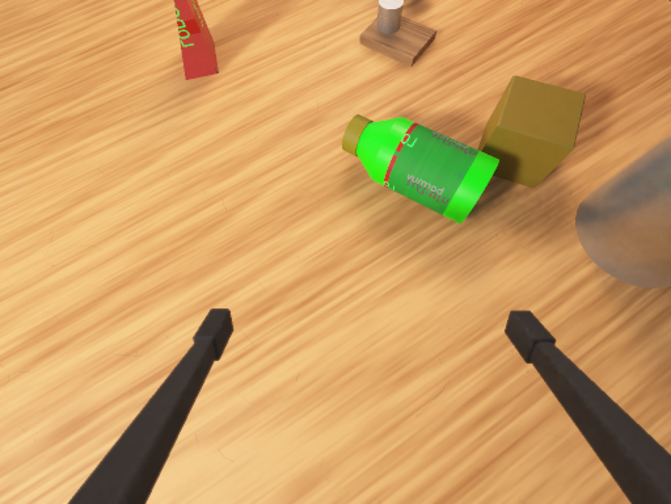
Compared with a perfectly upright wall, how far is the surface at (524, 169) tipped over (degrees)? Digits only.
0

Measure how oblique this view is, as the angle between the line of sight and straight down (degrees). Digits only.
21

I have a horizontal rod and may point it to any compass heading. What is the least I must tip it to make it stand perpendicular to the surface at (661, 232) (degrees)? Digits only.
0

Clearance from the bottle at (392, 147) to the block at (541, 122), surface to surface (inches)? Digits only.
0.5

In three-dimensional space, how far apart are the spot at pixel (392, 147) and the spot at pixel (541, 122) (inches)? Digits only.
4.2

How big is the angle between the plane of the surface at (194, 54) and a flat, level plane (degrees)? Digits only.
90

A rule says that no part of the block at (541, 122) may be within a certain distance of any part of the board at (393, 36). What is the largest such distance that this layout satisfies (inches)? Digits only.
3.8

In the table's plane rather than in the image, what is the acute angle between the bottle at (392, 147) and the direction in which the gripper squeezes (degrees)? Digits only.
32

